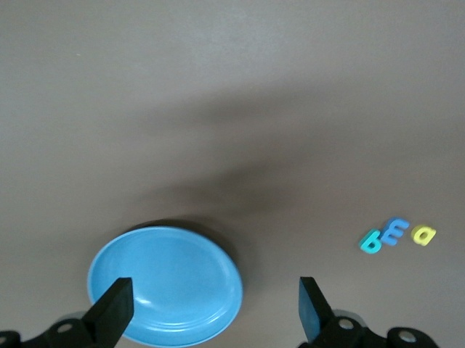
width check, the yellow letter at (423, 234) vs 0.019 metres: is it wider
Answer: yes
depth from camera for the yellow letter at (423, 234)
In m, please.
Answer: about 0.371 metres
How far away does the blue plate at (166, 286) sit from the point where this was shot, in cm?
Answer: about 38.5 centimetres
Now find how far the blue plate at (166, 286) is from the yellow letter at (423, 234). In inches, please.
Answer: about 13.9 inches
